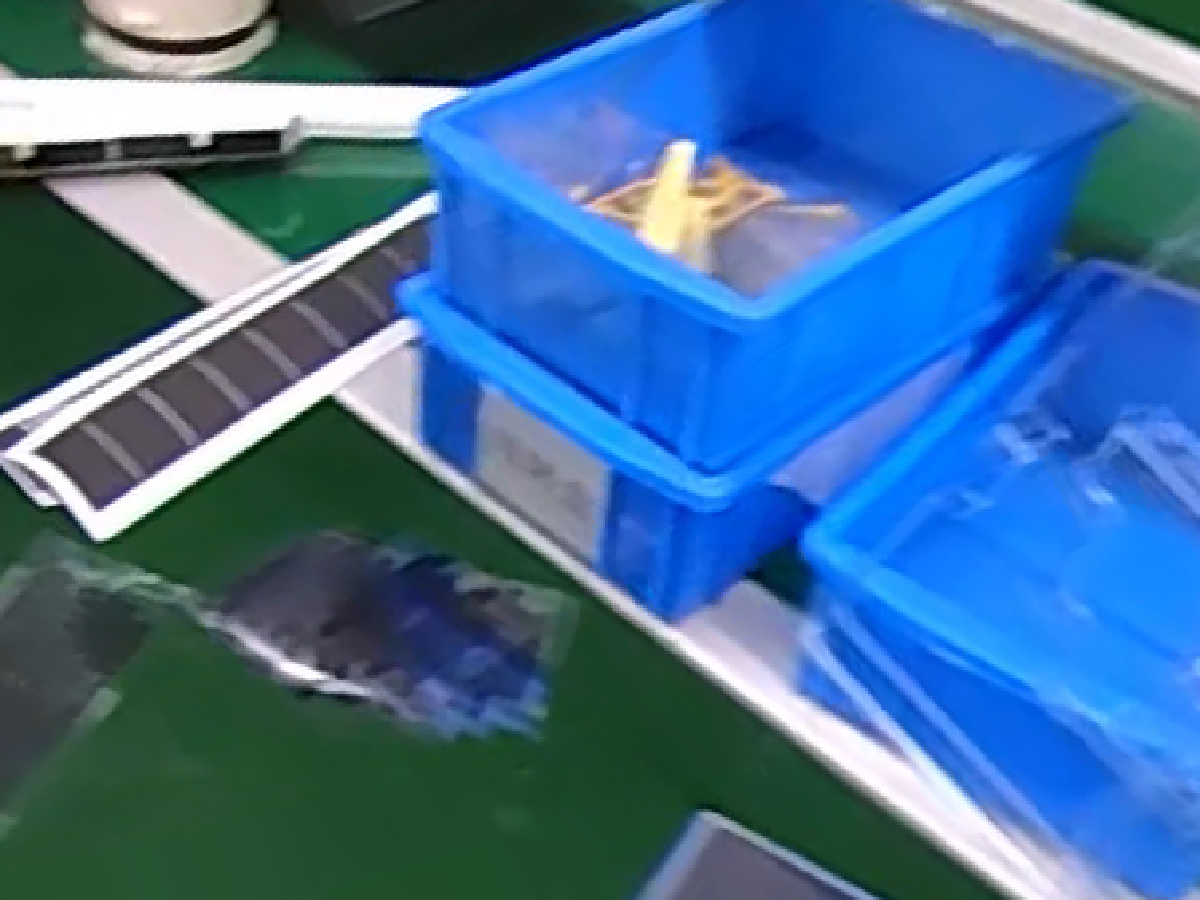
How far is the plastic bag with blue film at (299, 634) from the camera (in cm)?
53.5
